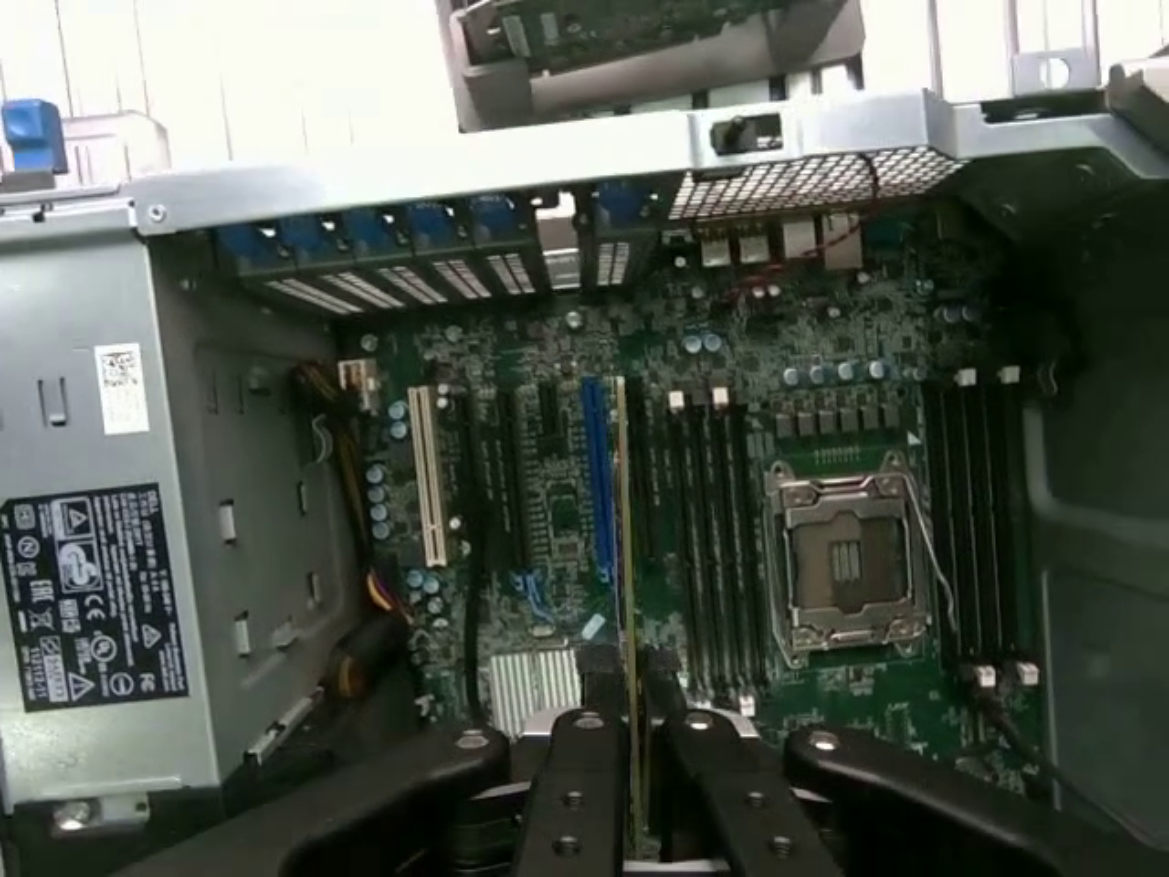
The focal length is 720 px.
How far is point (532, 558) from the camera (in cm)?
35.5
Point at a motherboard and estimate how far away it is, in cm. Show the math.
Location: (691, 464)
Endpoints: (380, 557), (1011, 496)
Apparent span = √((1011 − 380)² + (557 − 496)²) = 634 px
Real span ≈ 31.0 cm
Depth = focal length × real span ÷ apparent span = 720 × 31.0 ÷ 634 = 35.2 cm
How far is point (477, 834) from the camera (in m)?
0.095
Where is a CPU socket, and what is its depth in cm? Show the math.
Location: (846, 561)
Endpoints: (837, 477), (853, 645)
Apparent span = √((853 − 837)² + (645 − 477)²) = 169 px
Real span ≈ 8.3 cm
Depth = focal length × real span ÷ apparent span = 720 × 8.3 ÷ 169 = 35.4 cm
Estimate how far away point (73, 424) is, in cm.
20.8
